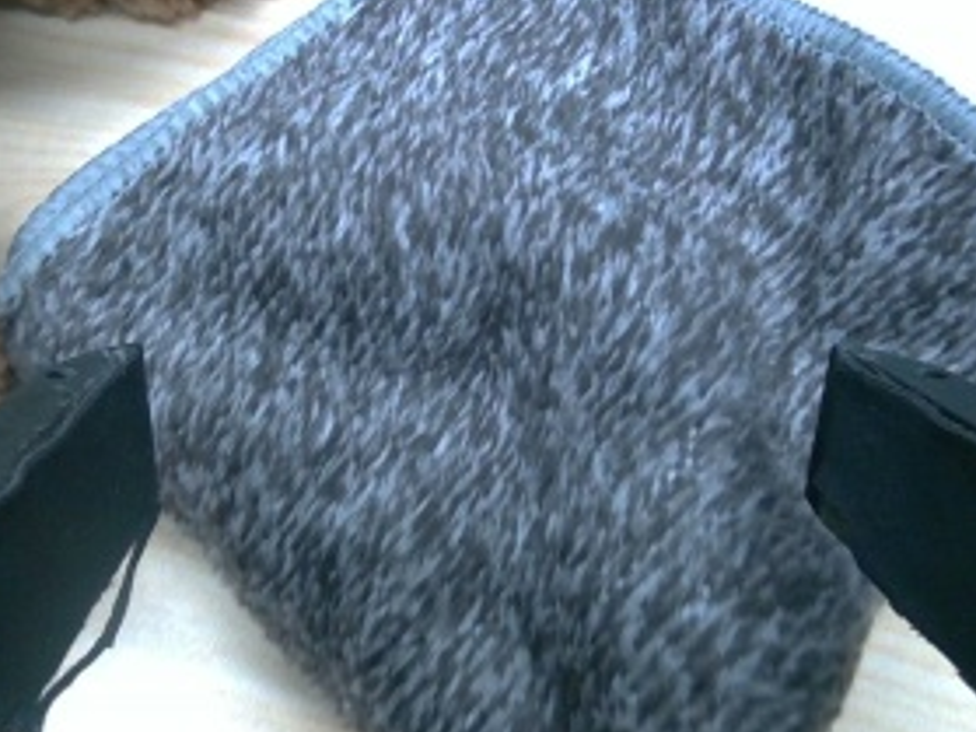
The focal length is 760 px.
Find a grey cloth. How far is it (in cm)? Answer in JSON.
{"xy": [585, 341], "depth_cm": 11.9}
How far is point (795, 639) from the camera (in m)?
0.093
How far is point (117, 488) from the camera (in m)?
0.079
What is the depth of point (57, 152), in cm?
15.2
